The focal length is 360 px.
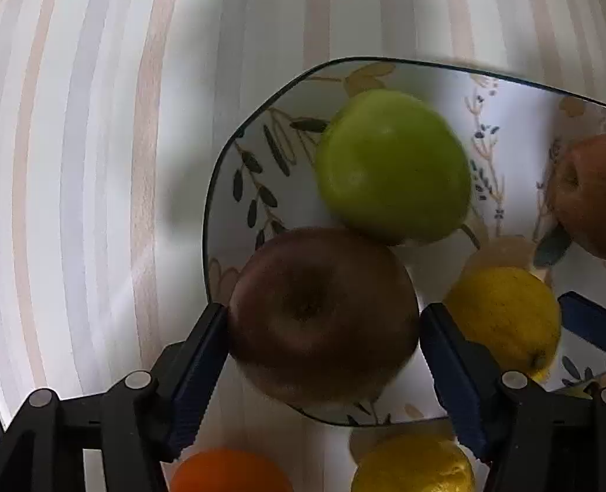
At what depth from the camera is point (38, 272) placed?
159 millimetres

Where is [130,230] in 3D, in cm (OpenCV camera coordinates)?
(-8.3, -0.6, 15.9)

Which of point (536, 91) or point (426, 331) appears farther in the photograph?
point (536, 91)

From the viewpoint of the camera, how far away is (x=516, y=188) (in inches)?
6.18

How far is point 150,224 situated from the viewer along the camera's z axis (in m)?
0.159

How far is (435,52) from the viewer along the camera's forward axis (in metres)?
0.155

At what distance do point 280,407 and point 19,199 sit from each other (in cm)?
18.2

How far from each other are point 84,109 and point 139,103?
0.034 m

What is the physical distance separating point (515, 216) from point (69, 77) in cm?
24.7

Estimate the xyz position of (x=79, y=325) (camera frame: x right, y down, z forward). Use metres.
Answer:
(-0.120, 0.045, 0.163)

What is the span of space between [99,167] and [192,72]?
0.066 meters

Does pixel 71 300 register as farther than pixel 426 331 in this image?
Yes

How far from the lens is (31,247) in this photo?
0.517 feet

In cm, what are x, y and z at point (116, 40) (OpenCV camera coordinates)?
(-10.1, -10.4, 14.7)

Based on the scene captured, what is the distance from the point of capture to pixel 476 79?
132 mm

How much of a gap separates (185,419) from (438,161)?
101 millimetres

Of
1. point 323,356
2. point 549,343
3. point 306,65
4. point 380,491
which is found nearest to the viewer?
point 323,356

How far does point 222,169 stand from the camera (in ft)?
0.428

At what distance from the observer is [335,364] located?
0.084m

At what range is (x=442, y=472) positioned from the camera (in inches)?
4.82

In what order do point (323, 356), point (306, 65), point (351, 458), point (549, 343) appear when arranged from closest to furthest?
point (323, 356), point (549, 343), point (306, 65), point (351, 458)

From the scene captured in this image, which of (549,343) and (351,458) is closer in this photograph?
(549,343)

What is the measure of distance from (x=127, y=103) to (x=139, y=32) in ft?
0.130
